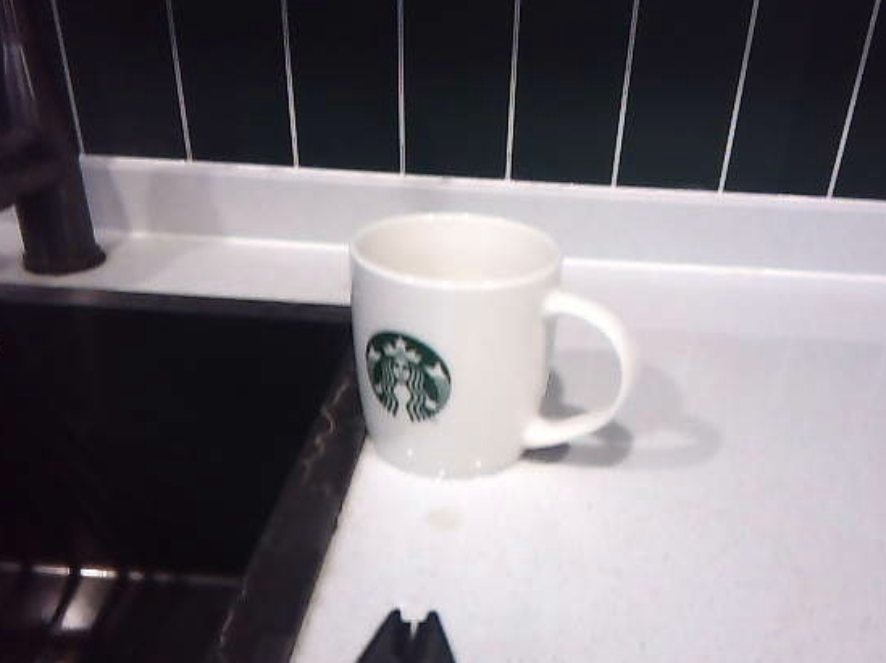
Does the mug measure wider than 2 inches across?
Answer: Yes
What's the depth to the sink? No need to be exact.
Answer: 19 inches
